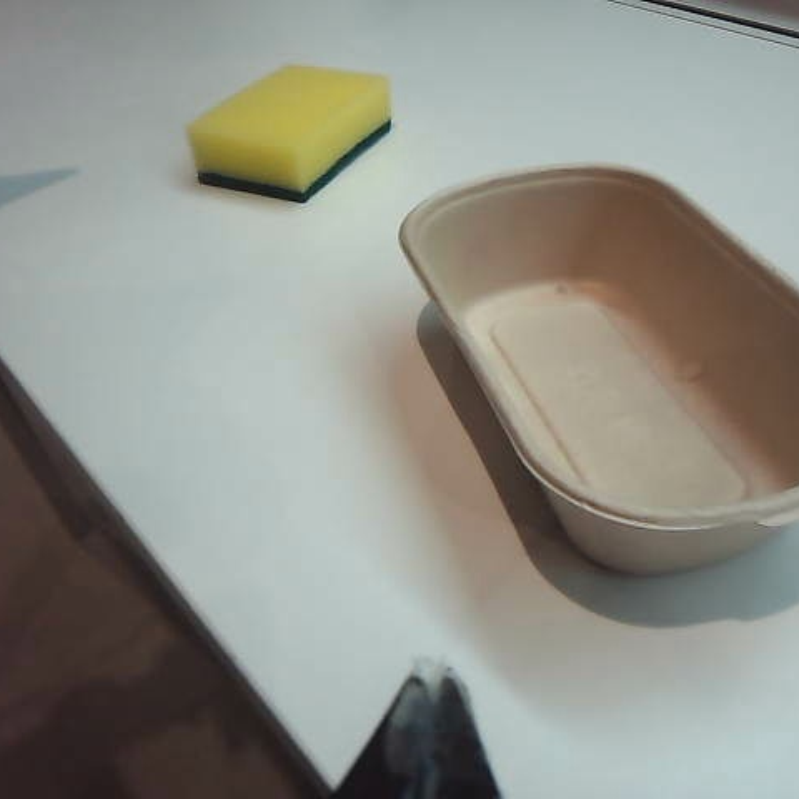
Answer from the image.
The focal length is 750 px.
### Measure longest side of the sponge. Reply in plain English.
Best guess, 4.7 in.

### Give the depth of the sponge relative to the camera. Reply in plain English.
About 15.1 in from the camera.

